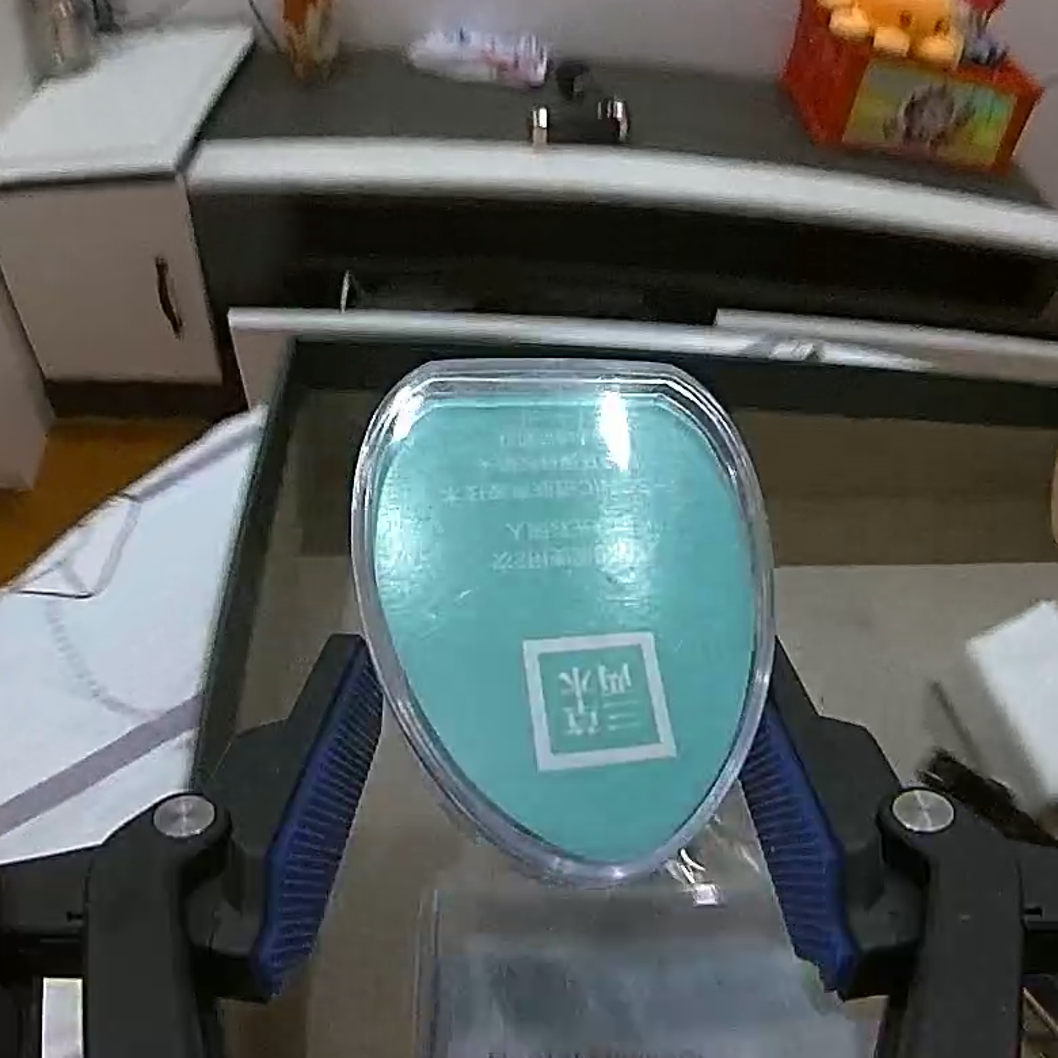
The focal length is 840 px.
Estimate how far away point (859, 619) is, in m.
0.220
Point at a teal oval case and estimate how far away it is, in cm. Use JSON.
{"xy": [559, 526], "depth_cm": 10.1}
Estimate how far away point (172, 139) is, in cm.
86.7
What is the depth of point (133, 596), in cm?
20.4
